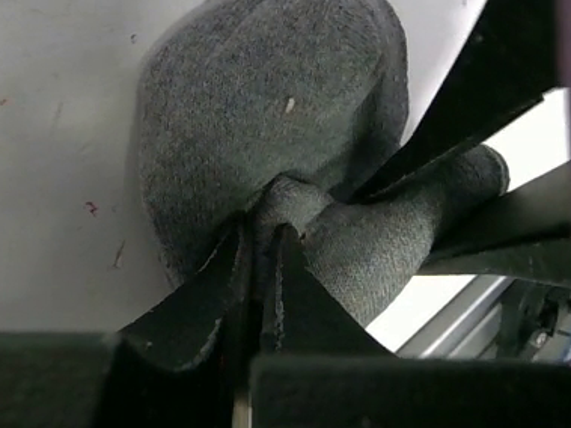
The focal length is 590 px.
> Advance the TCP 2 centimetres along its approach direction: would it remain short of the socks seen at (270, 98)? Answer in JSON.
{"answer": false}
